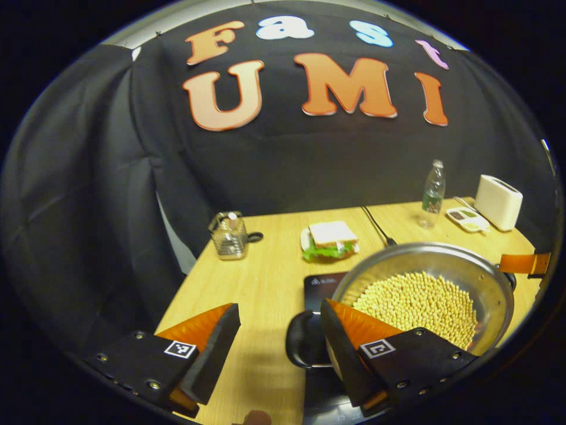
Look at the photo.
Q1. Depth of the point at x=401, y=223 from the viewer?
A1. around 54.0 cm

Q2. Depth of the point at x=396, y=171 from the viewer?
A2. around 65.9 cm

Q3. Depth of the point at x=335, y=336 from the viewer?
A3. around 8.9 cm

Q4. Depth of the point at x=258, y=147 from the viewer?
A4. around 65.7 cm

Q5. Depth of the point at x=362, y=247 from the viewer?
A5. around 45.9 cm

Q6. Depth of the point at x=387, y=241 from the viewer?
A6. around 44.9 cm

